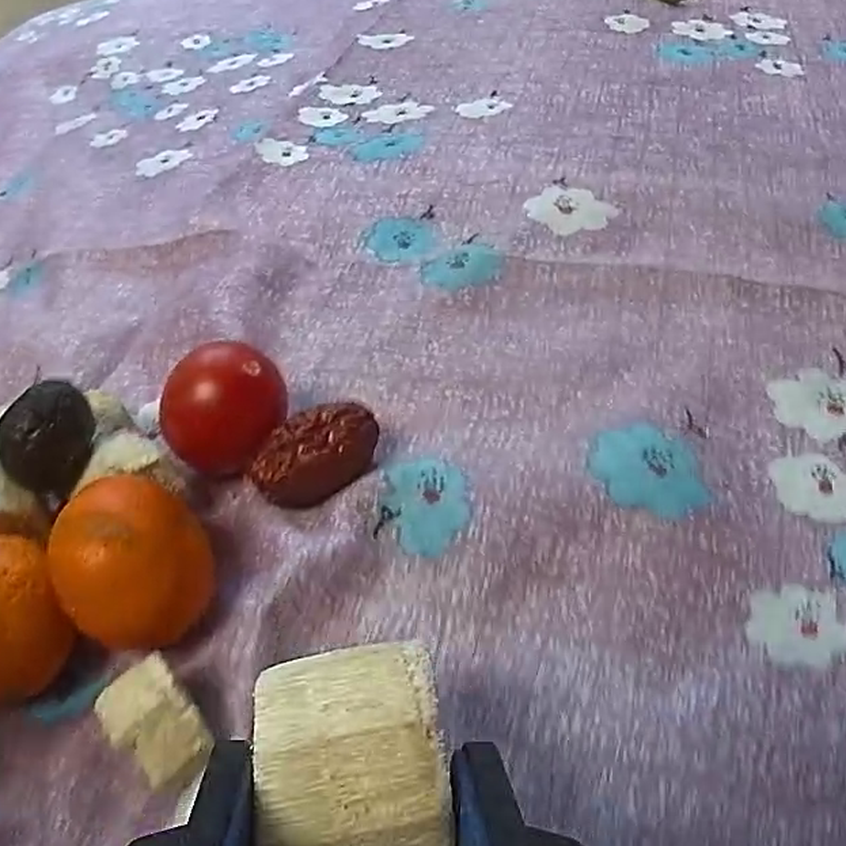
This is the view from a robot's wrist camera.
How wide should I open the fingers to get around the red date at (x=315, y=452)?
0.020 m.
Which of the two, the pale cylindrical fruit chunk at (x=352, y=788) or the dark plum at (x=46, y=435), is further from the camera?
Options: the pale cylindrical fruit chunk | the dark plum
the dark plum
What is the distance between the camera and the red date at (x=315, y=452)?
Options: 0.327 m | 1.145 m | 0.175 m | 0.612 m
0.175 m
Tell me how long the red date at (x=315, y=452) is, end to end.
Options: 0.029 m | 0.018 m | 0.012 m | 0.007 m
0.029 m
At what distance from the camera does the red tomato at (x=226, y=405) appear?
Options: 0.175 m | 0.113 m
0.175 m
